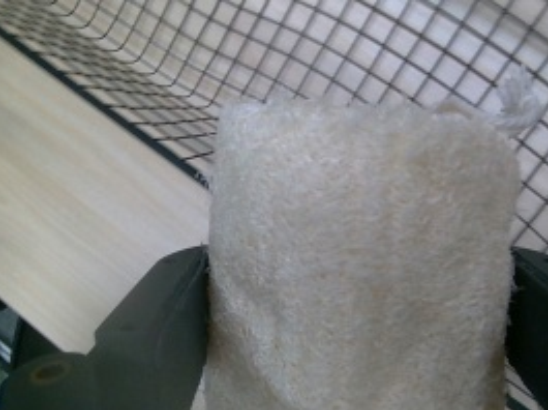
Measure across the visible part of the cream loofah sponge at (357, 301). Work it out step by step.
Actual size: about 5.6 cm
Edges: (211, 295), (504, 307)
Size in pixels = sqrt((504 - 211)^2 + (307 - 295)^2) = 293 px
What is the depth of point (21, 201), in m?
0.304
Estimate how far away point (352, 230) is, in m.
0.074
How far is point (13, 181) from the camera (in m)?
0.303
